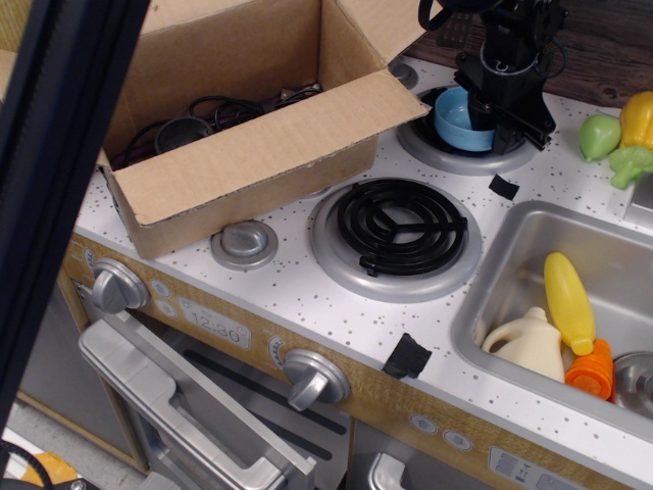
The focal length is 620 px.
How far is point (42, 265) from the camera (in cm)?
17.5
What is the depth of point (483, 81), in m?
0.484
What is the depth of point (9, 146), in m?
0.163
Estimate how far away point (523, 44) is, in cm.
42.1
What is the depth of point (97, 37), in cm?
15.6
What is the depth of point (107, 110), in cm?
16.9
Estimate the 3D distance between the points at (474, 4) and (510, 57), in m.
0.117
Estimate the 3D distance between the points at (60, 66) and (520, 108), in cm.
39.7
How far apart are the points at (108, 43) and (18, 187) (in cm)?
4.4
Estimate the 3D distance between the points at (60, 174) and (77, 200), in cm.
1.1
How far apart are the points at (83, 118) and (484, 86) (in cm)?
38.6
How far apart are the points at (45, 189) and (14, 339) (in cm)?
4.7
